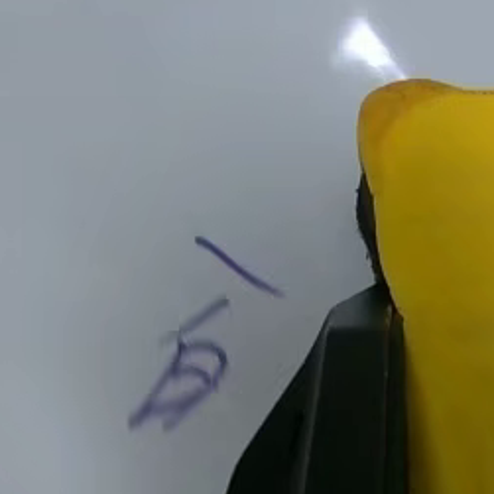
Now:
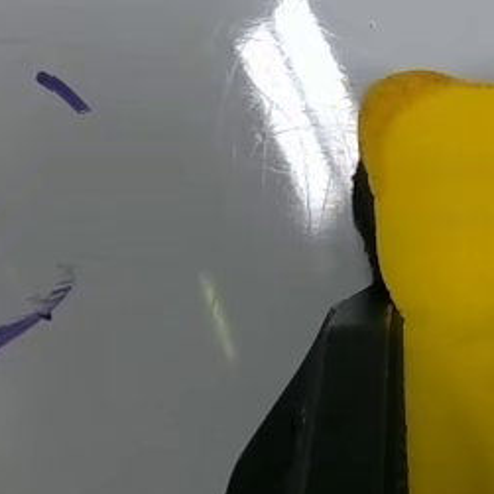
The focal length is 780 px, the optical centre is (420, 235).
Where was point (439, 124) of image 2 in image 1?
moved
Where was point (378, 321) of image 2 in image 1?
on the gripper
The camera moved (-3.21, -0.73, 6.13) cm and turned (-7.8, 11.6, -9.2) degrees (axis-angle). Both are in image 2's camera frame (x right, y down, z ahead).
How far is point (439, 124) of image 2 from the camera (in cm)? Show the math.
Same point in image 1: it moved, so can't triangulate
Depth by eye ≈ 9.3 cm
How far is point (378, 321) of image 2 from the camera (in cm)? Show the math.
Same point in image 1: it moves with the camera, so can't triangulate
Depth by eye ≈ 8.6 cm
